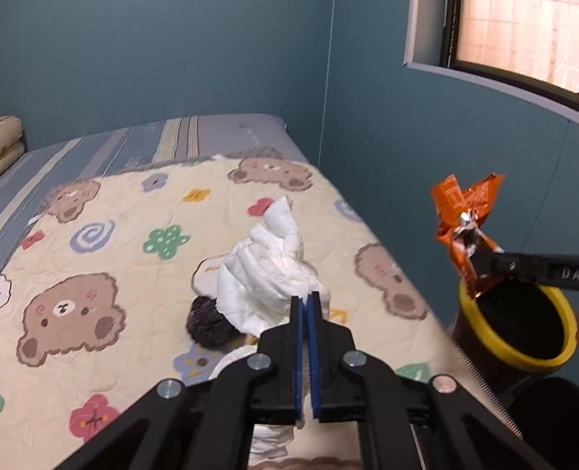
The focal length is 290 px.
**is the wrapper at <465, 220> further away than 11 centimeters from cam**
Yes.

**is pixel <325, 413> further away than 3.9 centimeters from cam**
Yes.

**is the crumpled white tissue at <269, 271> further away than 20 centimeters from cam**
No.

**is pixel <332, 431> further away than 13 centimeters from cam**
Yes.

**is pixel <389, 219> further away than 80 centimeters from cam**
Yes.

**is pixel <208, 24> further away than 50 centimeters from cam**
Yes.

